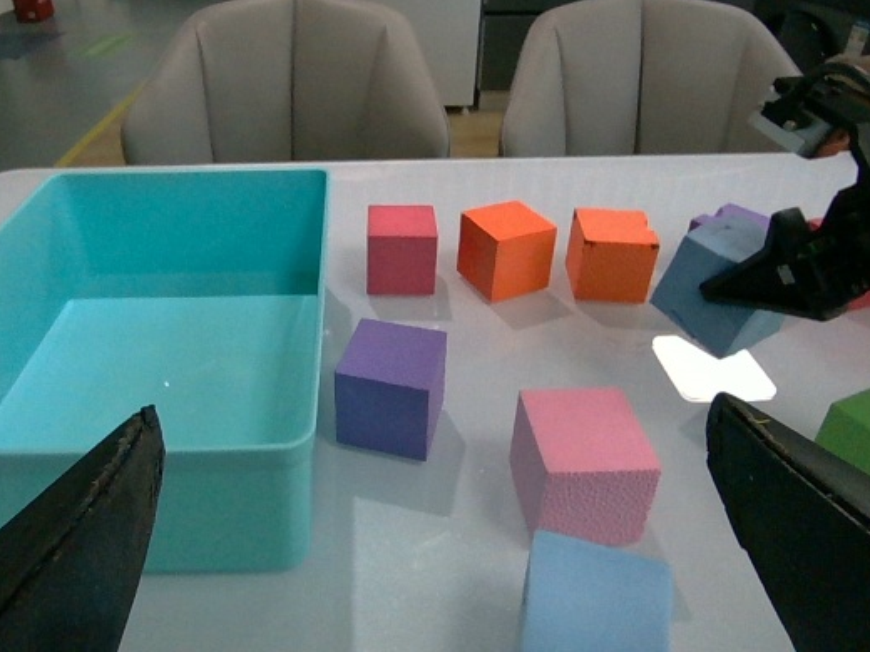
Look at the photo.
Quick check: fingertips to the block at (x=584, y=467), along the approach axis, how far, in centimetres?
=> 16.0
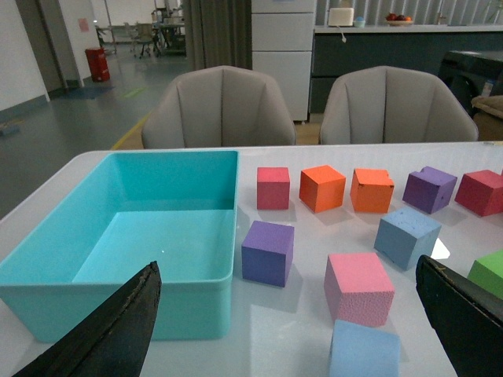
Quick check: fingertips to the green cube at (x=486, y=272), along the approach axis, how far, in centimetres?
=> 19.0
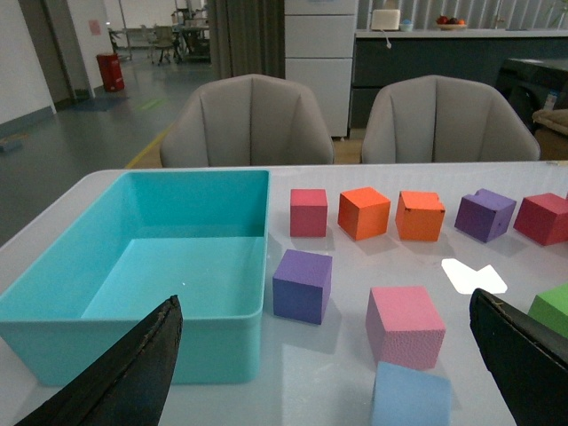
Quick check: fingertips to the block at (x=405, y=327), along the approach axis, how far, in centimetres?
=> 16.0
